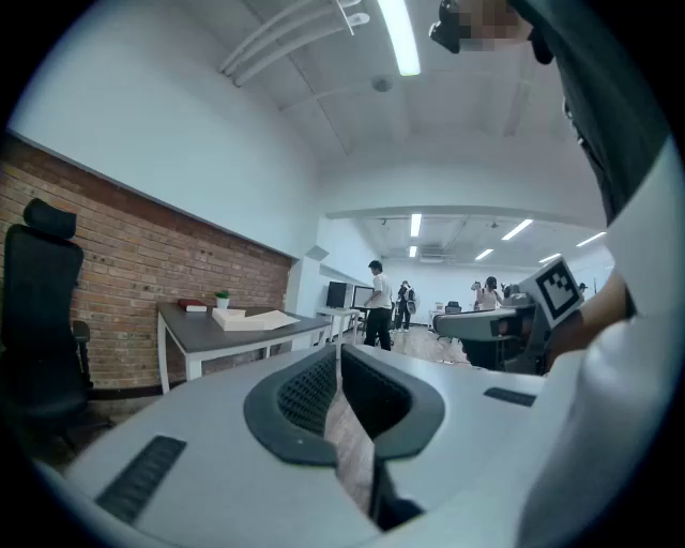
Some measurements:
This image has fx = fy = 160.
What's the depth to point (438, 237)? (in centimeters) approx. 491.4 centimeters
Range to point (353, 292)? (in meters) approx. 3.015 meters
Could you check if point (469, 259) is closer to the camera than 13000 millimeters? yep
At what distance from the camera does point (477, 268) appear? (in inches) approx. 210.4 inches
